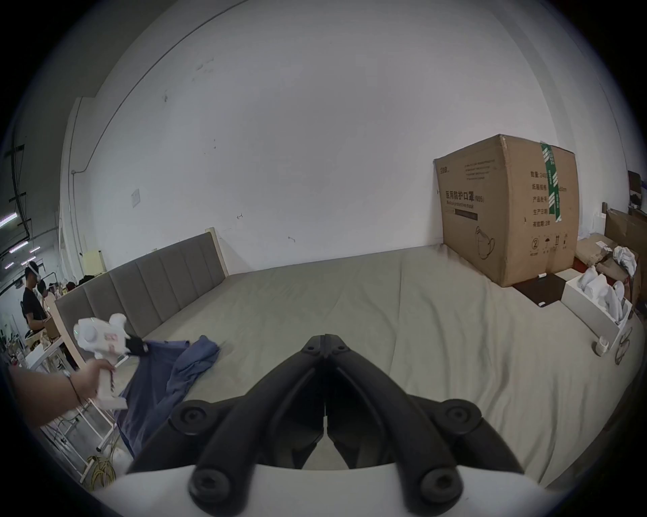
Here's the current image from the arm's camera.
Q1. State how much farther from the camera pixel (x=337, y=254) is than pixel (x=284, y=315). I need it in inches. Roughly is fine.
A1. 21

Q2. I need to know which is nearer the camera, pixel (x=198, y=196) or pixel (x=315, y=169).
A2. pixel (x=315, y=169)

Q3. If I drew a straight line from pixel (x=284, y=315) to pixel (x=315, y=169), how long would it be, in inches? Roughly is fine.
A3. 32

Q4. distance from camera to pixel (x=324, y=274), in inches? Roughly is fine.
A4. 37

